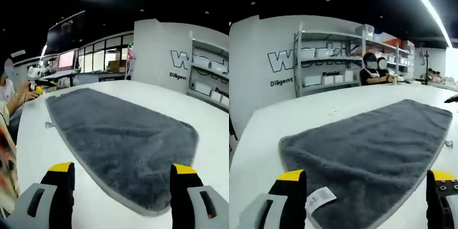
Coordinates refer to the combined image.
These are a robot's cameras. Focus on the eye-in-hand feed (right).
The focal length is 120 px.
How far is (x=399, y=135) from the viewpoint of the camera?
0.962 feet

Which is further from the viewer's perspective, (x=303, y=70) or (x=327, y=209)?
(x=303, y=70)

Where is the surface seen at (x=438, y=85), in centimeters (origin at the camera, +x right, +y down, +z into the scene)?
(267.5, -92.7, 244.0)

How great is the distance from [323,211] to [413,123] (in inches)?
14.60

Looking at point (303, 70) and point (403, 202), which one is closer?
point (403, 202)

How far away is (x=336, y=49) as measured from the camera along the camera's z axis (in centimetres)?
267.7

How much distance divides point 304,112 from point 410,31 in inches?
187.31

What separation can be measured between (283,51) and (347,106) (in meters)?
2.346

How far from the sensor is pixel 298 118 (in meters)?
0.501

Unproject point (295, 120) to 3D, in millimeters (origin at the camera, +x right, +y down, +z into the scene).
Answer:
(-213, 23, 480)

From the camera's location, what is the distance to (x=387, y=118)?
0.402 metres

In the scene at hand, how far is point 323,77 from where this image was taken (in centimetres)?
243.7

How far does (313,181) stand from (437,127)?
404 millimetres

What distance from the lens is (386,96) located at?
782 mm

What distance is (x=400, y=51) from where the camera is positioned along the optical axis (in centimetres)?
325.9

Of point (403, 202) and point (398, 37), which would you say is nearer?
point (403, 202)

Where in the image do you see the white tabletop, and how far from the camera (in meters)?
(298, 114), 0.558 meters

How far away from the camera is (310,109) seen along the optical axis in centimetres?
60.4

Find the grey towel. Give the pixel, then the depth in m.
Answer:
(374, 154), 0.237 m
